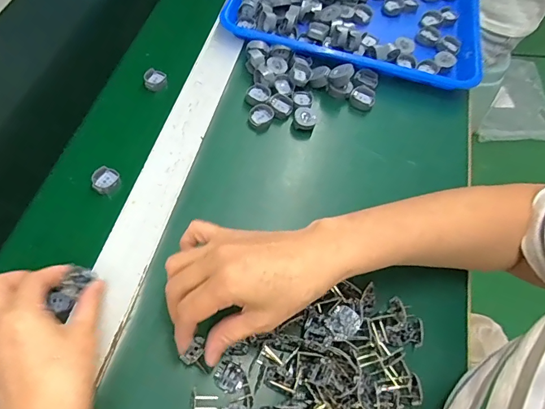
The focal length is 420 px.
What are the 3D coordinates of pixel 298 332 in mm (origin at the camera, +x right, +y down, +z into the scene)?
(20, 112, 380)

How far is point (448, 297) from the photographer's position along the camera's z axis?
0.445 metres

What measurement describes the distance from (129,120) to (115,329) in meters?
0.364

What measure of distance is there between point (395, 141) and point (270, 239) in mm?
250

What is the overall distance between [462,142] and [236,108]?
0.265 m

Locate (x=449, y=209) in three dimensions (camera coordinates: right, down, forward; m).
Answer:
(0.142, 0.003, 0.367)

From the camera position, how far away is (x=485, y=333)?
540 mm

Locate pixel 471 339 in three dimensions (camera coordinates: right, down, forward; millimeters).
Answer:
(229, 157, 535)

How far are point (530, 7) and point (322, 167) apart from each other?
708 mm

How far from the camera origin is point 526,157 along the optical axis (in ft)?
5.030

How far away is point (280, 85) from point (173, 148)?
0.159 m

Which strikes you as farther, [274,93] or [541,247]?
[274,93]

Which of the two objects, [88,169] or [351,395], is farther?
[88,169]

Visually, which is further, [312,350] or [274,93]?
[274,93]

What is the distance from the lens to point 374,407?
1.164ft

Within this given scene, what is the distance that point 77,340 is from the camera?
28.6 cm

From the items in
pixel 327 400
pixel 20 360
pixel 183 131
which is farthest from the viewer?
pixel 183 131

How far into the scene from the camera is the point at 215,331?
1.075 ft

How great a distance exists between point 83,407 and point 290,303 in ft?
0.499

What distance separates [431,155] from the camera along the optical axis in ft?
1.646

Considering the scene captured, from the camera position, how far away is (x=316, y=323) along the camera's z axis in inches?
14.59

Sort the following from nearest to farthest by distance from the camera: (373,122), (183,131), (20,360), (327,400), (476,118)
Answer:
(20,360)
(327,400)
(183,131)
(373,122)
(476,118)

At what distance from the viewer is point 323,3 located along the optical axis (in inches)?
22.26
